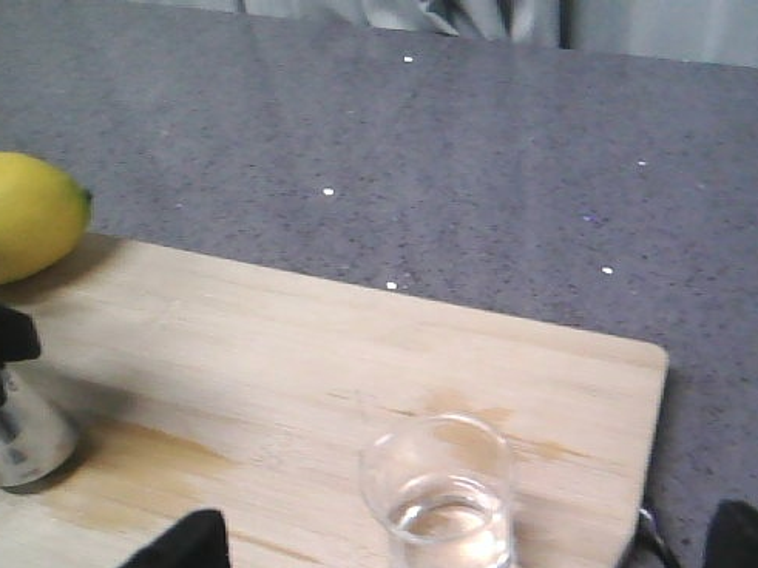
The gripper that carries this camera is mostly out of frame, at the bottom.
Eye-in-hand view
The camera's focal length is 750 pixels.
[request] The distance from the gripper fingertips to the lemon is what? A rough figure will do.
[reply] Measured from the fingertips, the lemon is 35 centimetres away.
